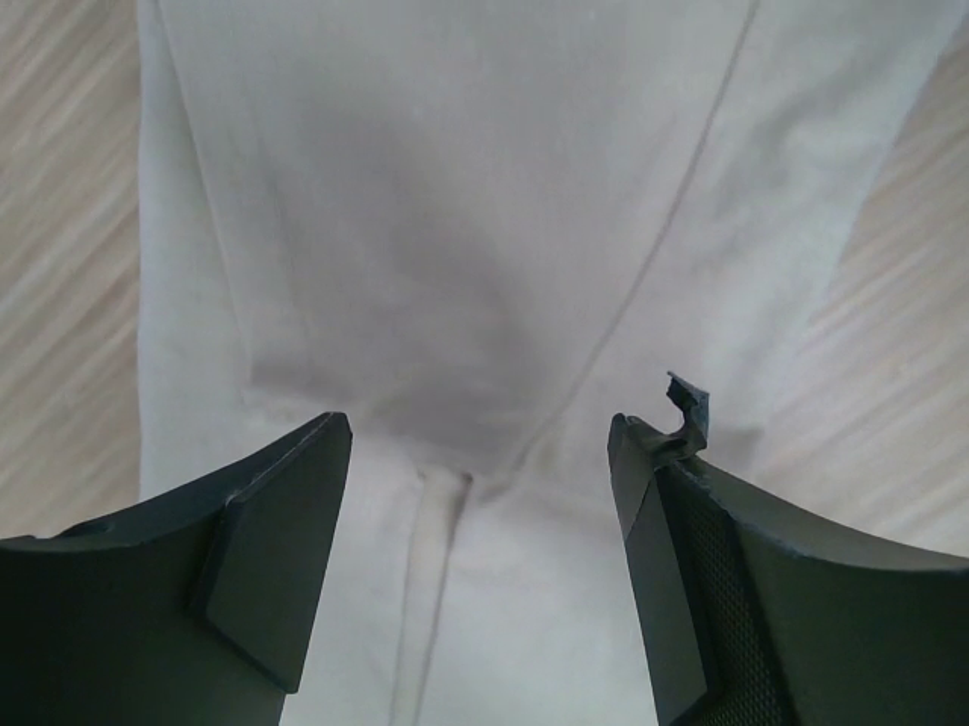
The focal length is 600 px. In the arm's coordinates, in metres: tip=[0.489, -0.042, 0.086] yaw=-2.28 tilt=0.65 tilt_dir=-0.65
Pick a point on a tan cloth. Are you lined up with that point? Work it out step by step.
Tan cloth: pixel (451, 223)
Where the gripper would land if lowered vertically: (487, 371)
Gap right in the image ≈ -0.012 m
Gap up in the image ≈ 0.052 m
Image right, in the arm's axes = (cos(yaw), sin(yaw)) = (cos(-2.28), sin(-2.28)) = (-0.651, -0.759)
Image up, in the arm's axes = (-sin(yaw), cos(yaw)) = (0.759, -0.651)
Move = gap right · image right + gap up · image up = -0.012 · (-0.651, -0.759) + 0.052 · (0.759, -0.651) = (0.047, -0.025) m
Goal = tip + move = (0.489, -0.042) + (0.047, -0.025) = (0.536, -0.067) m
Distance to move = √(0.047² + (-0.025)²) = 0.053 m
Lined up (within 0.02 m)? 0.053 ≥ 0.02, so no
